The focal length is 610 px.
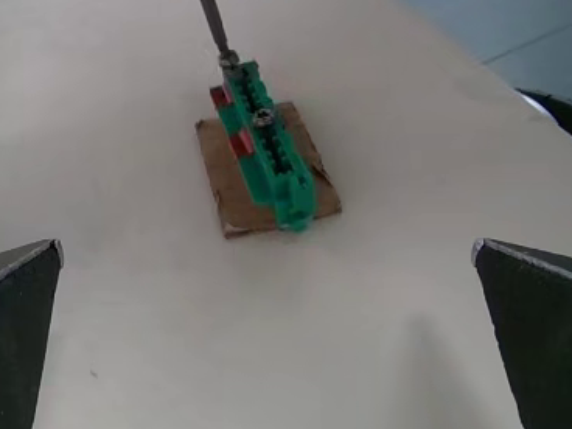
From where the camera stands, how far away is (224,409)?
0.370 feet

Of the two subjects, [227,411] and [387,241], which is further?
[387,241]

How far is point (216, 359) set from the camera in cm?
11.9

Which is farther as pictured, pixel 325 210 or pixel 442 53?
pixel 442 53

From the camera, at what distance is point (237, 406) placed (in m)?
0.11

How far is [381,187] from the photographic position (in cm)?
14.8

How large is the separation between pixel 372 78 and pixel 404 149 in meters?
0.03

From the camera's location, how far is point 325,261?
0.13m

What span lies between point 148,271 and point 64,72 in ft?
0.28

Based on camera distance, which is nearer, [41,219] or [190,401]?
[190,401]

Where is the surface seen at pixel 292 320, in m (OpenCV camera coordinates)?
(0.001, 0.022, 0.125)

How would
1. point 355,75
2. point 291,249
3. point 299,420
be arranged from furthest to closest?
point 355,75
point 291,249
point 299,420

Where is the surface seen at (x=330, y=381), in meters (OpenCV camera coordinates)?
(0.008, 0.032, 0.117)

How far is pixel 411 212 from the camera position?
0.468 ft

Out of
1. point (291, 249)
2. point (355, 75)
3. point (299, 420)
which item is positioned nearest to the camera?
point (299, 420)

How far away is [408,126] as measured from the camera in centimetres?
16.1

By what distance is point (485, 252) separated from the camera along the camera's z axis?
99mm

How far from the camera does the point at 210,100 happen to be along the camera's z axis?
0.17 metres

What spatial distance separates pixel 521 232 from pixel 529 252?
0.166 ft

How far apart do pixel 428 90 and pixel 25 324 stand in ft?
0.41

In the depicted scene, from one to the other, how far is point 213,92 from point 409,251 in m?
0.06

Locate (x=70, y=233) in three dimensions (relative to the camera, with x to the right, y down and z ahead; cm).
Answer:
(-5.1, 0.5, 14.1)

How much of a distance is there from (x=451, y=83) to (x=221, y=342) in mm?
98
